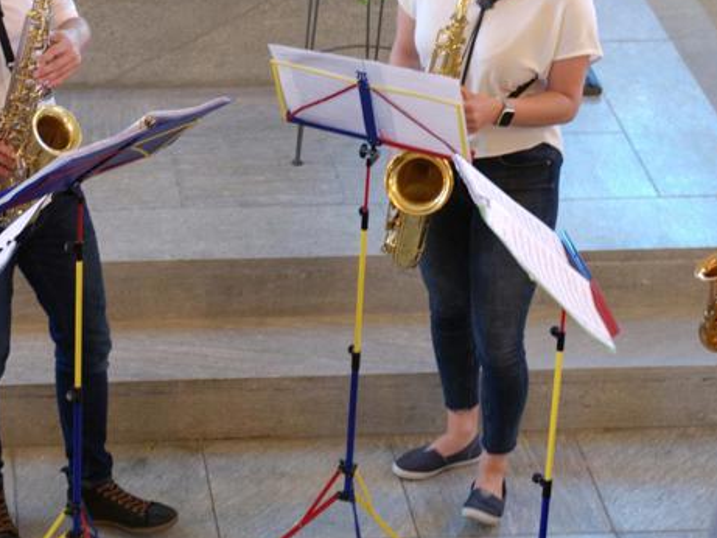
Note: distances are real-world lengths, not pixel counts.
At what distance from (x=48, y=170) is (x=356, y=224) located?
6.49 feet

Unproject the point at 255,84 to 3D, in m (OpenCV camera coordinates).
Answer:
(-0.34, -0.62, 6.51)

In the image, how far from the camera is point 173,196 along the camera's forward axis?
580cm

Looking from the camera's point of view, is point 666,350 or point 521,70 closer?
point 521,70

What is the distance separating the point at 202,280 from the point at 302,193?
51 centimetres

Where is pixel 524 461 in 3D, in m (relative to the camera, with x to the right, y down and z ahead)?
(0.45, 0.52, 5.35)

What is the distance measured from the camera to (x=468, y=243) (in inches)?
186

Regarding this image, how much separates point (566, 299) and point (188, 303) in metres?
2.00

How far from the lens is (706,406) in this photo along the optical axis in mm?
5554

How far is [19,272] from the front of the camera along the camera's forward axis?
17.9 feet

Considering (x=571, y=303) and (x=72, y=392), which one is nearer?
(x=571, y=303)

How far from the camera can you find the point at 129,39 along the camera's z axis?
636 cm

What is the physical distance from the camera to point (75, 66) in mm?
4244

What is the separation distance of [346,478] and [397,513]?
0.93 ft

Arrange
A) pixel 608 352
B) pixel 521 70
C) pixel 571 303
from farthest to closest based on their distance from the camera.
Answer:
pixel 608 352 > pixel 521 70 > pixel 571 303

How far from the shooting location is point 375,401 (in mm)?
5371

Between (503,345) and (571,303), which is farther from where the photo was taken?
(503,345)

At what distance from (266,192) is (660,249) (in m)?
1.17

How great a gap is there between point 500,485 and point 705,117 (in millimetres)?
1900

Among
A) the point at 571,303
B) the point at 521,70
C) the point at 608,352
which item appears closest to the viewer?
the point at 571,303

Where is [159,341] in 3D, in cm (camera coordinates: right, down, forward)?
(-55, 20, 544)

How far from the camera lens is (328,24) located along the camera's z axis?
651 cm

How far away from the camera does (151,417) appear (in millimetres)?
5290
